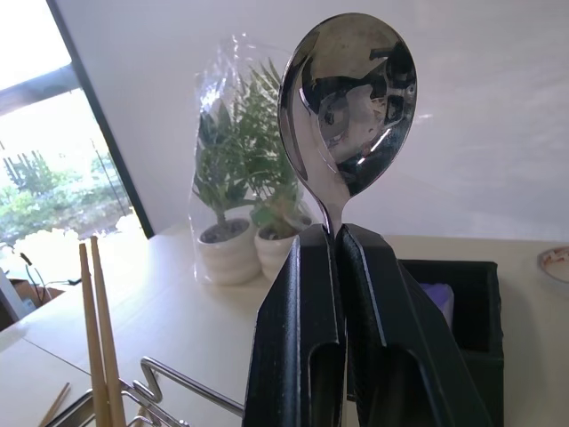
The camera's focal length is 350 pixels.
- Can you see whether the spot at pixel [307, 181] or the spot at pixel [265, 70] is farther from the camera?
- The spot at pixel [265, 70]
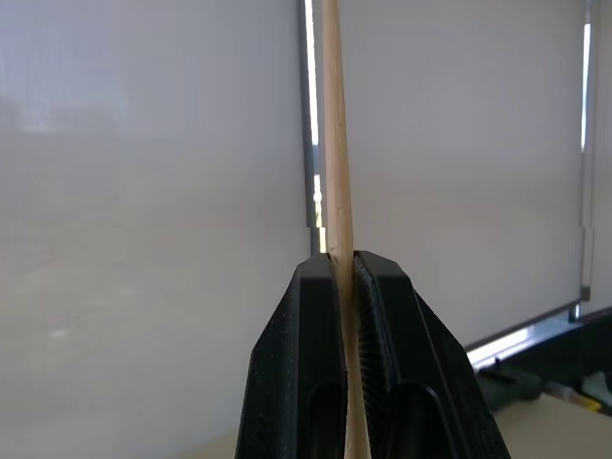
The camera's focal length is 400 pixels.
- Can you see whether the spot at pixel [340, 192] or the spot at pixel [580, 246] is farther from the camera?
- The spot at pixel [580, 246]
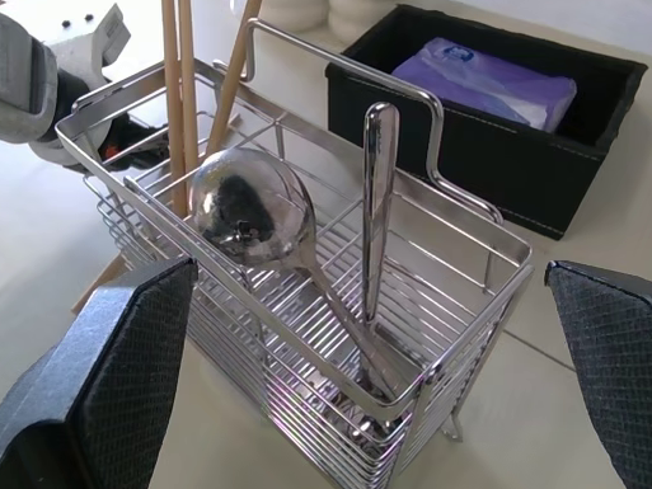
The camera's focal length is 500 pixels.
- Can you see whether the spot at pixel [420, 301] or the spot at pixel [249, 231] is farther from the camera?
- The spot at pixel [420, 301]
